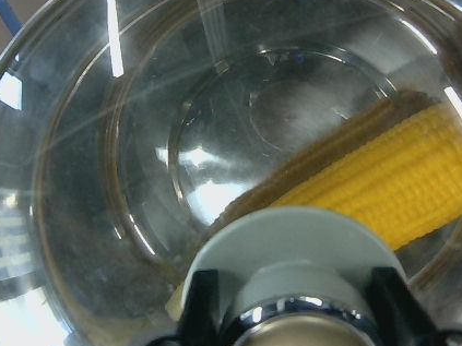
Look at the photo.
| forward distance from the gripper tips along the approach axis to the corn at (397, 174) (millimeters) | 66 |
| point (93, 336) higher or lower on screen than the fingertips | lower |
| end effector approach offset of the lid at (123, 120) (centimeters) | 9.3 |
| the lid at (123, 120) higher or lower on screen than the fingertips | higher |
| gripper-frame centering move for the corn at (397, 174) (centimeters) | right: 4.9, then up: 2.4 |
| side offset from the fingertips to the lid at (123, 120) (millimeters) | left: 78 |
